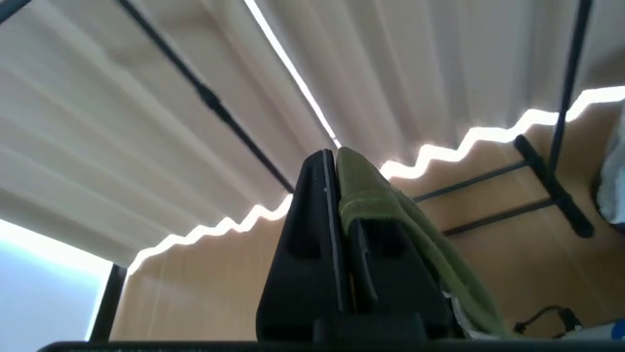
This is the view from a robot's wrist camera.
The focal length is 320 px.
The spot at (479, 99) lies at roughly 112.4 cm from the camera.
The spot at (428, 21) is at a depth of 85.2 cm.
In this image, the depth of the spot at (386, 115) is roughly 110.7 cm.
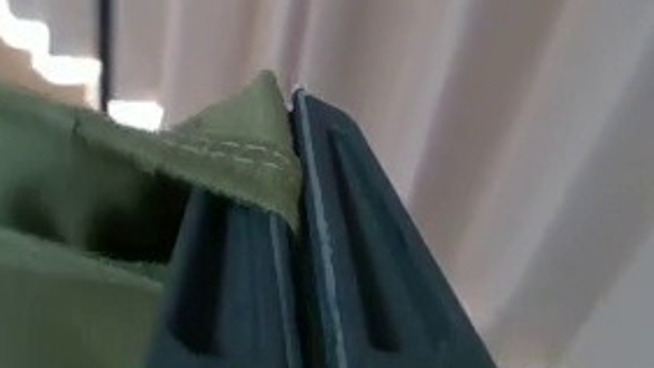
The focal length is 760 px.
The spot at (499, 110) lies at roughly 93.3 cm from the camera.
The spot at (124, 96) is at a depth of 131.6 cm.
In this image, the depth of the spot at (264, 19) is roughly 104.3 cm.
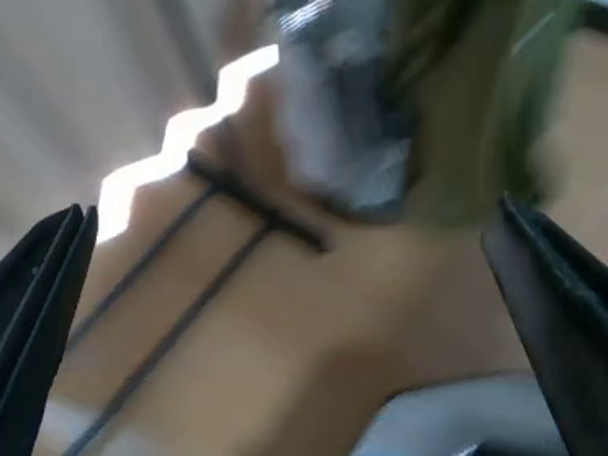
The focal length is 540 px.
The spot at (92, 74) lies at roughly 96.2 cm from the camera.
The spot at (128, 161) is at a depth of 115.5 cm.
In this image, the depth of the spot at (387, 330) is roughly 96.7 cm.
